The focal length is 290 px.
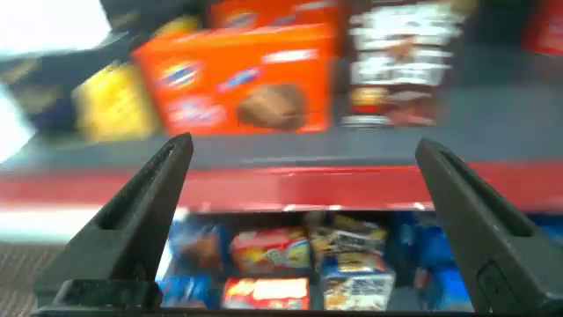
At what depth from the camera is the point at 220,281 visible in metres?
0.65

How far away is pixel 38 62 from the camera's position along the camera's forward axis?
0.945 feet

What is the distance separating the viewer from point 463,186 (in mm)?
93

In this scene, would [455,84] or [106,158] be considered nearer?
[106,158]

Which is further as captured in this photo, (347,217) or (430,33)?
(347,217)

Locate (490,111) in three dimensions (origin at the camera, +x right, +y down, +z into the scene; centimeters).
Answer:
(22.7, -5.6, 31.8)

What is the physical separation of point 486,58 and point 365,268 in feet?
1.20

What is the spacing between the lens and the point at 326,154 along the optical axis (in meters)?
0.28

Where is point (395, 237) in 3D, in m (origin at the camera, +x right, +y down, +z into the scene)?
(0.244, 0.163, 0.633)

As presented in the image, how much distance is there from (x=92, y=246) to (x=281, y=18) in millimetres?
432

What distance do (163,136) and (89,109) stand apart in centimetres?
8.5

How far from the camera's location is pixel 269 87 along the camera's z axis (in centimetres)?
28.0

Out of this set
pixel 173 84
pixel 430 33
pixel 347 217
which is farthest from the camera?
pixel 347 217

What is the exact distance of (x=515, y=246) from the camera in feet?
0.24

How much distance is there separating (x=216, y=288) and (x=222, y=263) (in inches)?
2.06

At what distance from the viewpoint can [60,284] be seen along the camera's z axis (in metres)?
0.06

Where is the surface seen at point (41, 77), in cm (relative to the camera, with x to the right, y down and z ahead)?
(-25.1, -8.9, 29.7)

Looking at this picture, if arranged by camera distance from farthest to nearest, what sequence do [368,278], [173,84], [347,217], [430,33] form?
[347,217] > [368,278] > [173,84] > [430,33]

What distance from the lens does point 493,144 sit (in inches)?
10.81

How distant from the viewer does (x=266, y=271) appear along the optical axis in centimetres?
64.8

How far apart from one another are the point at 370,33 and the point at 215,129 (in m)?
0.18

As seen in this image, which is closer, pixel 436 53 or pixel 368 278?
pixel 436 53

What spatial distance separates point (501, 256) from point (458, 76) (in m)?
0.39
